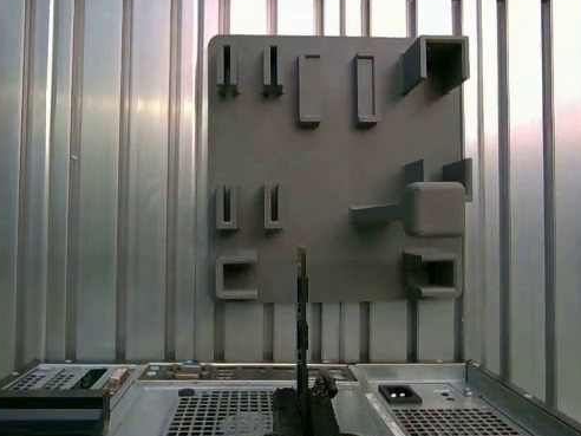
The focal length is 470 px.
Using depth, how far is the grey holder plate at (x=332, y=161) from the surface at (x=444, y=136), in centimeters? Number only. Not visible? Then just say unknown. 9.6
Tell me the distance between the surface at (x=232, y=205) and the surface at (x=567, y=167). [centimeters] Number only. 28.6
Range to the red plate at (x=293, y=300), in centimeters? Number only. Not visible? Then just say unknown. unknown
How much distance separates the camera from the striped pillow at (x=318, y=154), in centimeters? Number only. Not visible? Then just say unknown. unknown
